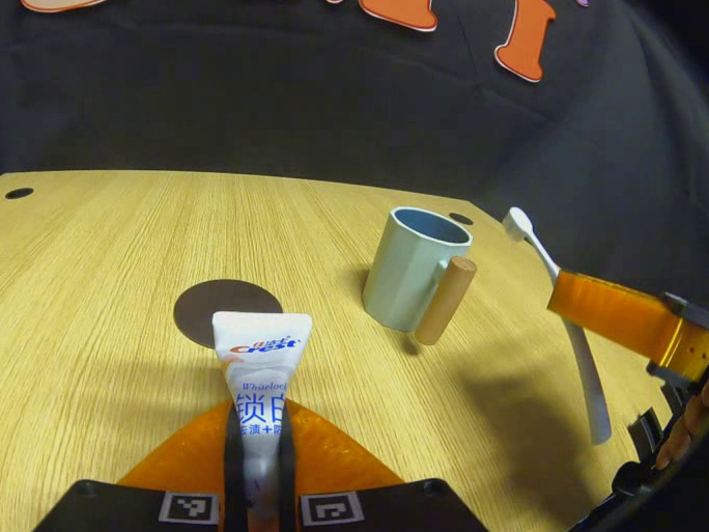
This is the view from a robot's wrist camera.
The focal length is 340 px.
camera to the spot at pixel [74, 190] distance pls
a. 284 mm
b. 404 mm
b.
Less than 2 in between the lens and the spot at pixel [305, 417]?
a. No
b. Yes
a.
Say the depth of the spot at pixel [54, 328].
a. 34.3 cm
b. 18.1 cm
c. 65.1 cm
b.
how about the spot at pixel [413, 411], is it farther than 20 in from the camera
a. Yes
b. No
b.
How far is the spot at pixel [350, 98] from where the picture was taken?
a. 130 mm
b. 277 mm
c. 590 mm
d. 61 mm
c.
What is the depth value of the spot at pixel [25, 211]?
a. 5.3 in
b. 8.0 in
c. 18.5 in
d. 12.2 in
d.
